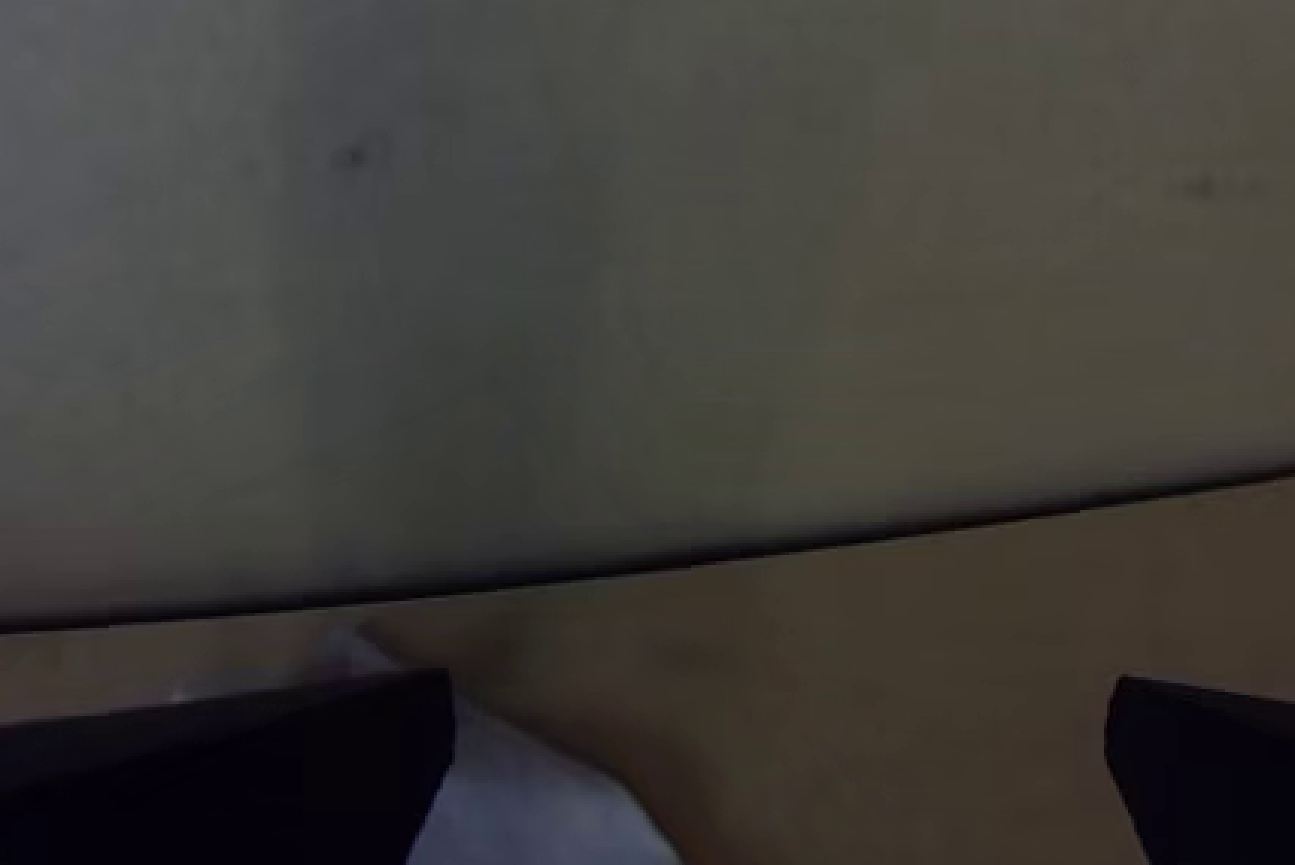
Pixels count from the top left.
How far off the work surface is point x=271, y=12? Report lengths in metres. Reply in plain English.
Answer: Point x=271, y=12 is 0.233 metres above the work surface.
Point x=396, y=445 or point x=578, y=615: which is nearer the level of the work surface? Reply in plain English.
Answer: Of point x=396, y=445 and point x=578, y=615, point x=578, y=615 is lower.
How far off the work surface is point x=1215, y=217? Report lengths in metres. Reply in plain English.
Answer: Relative to the work surface, the height of point x=1215, y=217 is 0.128 metres.
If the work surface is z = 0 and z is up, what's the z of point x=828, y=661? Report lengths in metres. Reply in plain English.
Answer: Relative to the work surface, the height of point x=828, y=661 is 0.000 metres.
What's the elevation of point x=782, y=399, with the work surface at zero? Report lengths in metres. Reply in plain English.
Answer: Point x=782, y=399 is 0.066 metres above the work surface.
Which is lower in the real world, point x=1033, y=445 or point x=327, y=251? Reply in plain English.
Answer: The one that's lower is point x=1033, y=445.
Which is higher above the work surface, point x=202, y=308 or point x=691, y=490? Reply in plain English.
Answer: The one that's higher is point x=202, y=308.
